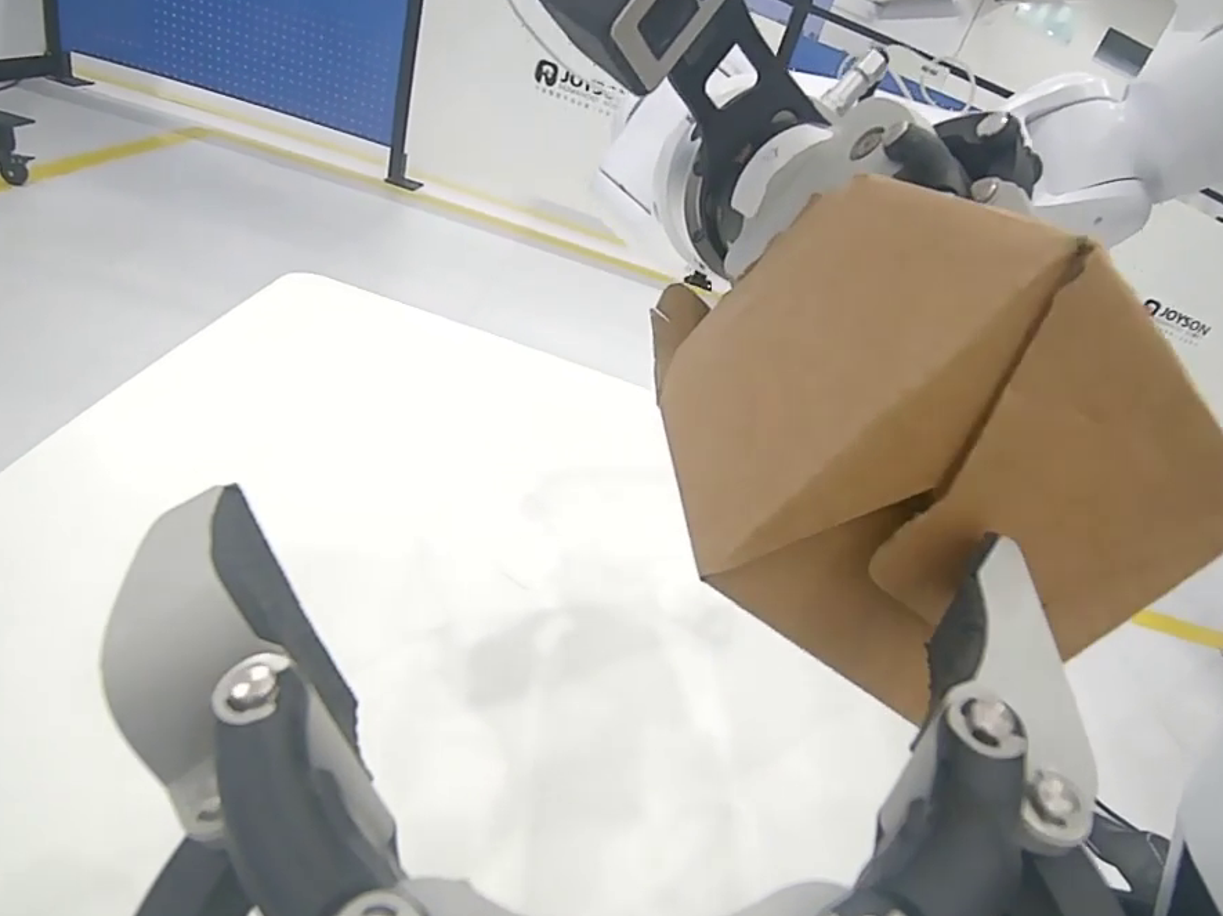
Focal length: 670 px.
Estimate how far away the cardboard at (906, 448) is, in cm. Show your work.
Physical size ≈ 8.0 cm
Edges: (705, 577), (1139, 301)
Size in pixels = sqrt((1139 - 705)^2 + (577 - 301)^2) = 514 px
Distance from the camera = focal length * physical size / size in pixels = 670 * 8.0 / 514 = 10.4 cm
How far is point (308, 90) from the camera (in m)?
2.754
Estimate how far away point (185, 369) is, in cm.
47.9
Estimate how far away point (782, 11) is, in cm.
251.6
